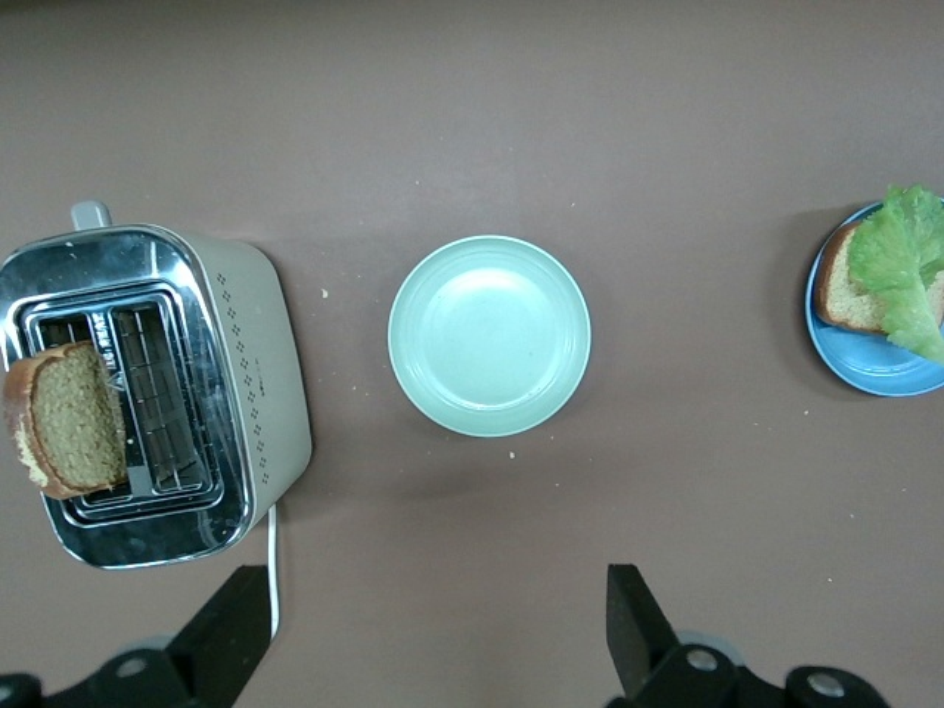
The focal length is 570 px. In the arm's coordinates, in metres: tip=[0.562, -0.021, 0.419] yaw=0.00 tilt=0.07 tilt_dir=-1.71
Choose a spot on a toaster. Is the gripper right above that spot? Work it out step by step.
Toaster: at (182, 313)
Going straight down, the gripper lands at: (470, 358)
Error right in the picture ≈ -0.197 m
Error up in the picture ≈ 0.062 m
Picture right, in the arm's axes = (cos(yaw), sin(yaw)) = (cos(0.00), sin(0.00)) = (1.000, 0.000)
Picture up, in the arm's axes = (-sin(yaw), cos(yaw)) = (0.000, 1.000)
Move = error right × picture right + error up × picture up = -0.197 × (1.000, 0.000) + 0.062 × (0.000, 1.000) = (-0.197, 0.062) m
Target = tip + move = (0.562, -0.021) + (-0.197, 0.062) = (0.365, 0.041) m
Length of the move = √((-0.197)² + 0.062²) = 0.207 m
Lined up (within 0.02 m)? 0.207 ≥ 0.02, so no
